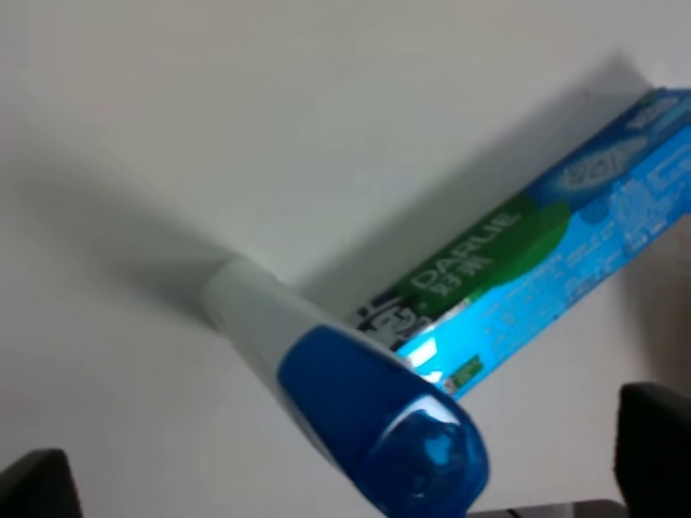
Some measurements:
Q: What distance separates the point at (x=257, y=49) from the camera (centimeters)? Leave out the unit.
A: 29.0
Q: Estimate the camera's range to the point at (x=134, y=458). Measure in centimeters. Leave out the unit.
A: 29.5
Q: Camera distance of the box at pixel (x=519, y=259) (centimeters)? Leave out the unit.
A: 30.6
Q: The point at (x=43, y=133) vs the bottle at pixel (x=335, y=377), which is nearer the lens?
A: bottle at pixel (x=335, y=377)
Q: Along the viewing direction, how far away is the point at (x=143, y=212) (centimeters)? Leave out the unit.
A: 28.1
Q: How much distance separates the camera from the point at (x=430, y=465) (centimeters)? Leave out the unit.
A: 16.3
Q: depth of the point at (x=418, y=37)
Measure in centimeters. Leave out the unit.
A: 32.1
Q: Measure the straight-line distance from the box at pixel (x=519, y=259) to the bottle at pixel (x=335, y=377). Measure in centimeters. Leave out the unit.
A: 15.6
